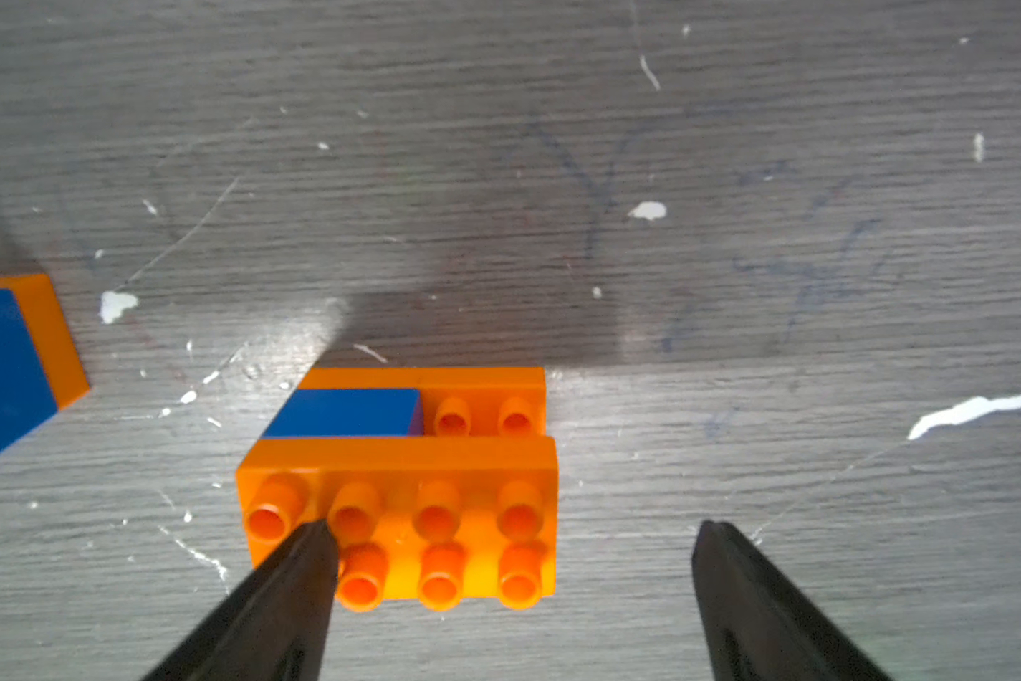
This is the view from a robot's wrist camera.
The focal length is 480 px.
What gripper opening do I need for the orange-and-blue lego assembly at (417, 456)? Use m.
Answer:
about 0.06 m
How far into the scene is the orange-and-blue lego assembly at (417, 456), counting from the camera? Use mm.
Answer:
about 91 mm
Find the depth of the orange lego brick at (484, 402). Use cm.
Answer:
about 11 cm
